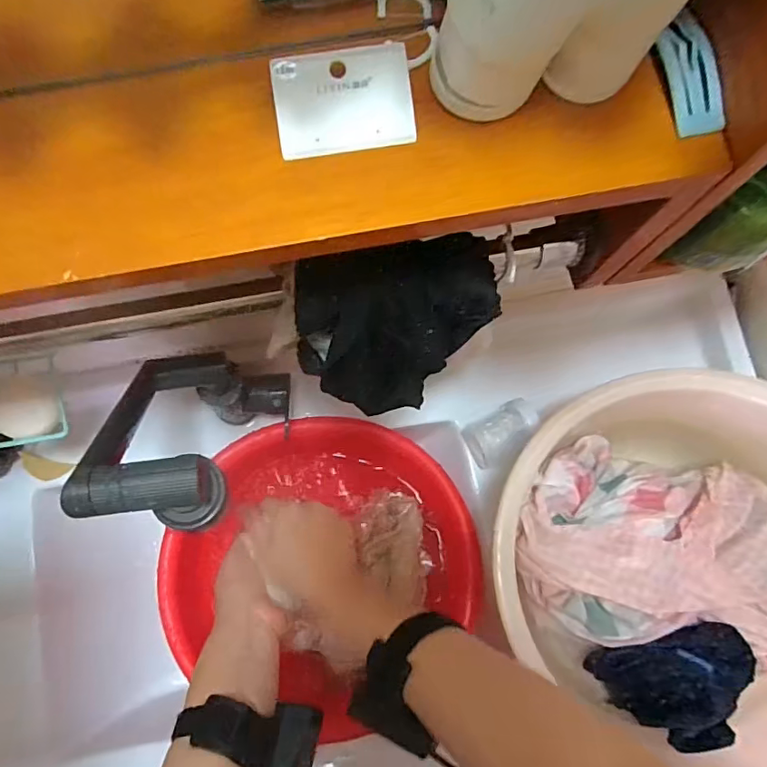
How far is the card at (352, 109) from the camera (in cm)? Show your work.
Endpoints: (274, 110), (411, 91)
Physical span: about 5.5 cm
Apparent span = sqrt((411 - 274)^2 + (110 - 91)^2) = 138 px
Focal length: about 510 px
Distance from the camera = focal length * physical span / apparent span = 510 * 5.5 / 138 = 20.3 cm
